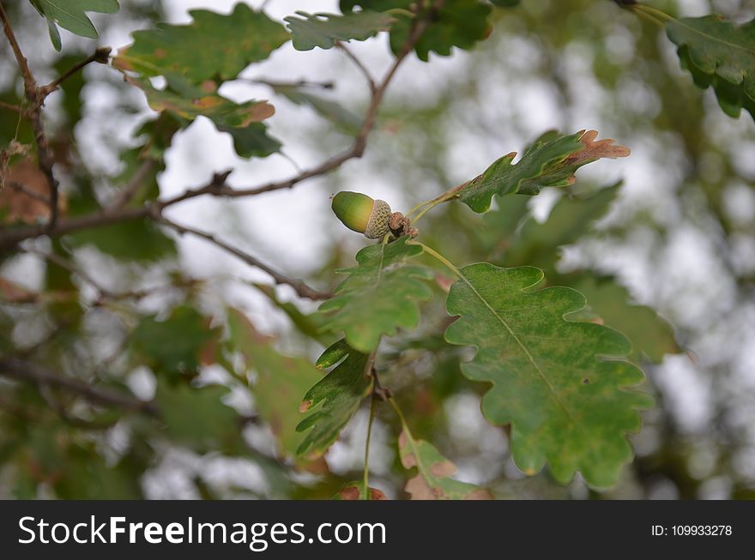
1. What would you say the width of the leaf stem at <367, 452> is?
0.2 cm.
2. Tell me how wide the green oak leaf at <548, 373> is.
A. 9.2 cm
B. 5.0 cm
B
3. I need the width of the brown branch at <248, 260>.
0.4 cm.
4. Depth to the brown branch at <248, 260>, please.
A. 86.5 cm
B. 148.6 cm
C. 29.3 cm
D. 50.3 cm
D
5. Estimate the actual length of the acorn at <362, 213>.
A. 0.6 cm
B. 1.1 cm
C. 4.9 cm
D. 2.4 cm
D
6. How far into the scene is the leaf stem at <367, 452>, counting from the camera?
A. 95.5 cm
B. 43.8 cm
B
7. I'm curious how wide the acorn at <362, 213> is.
1.4 cm.
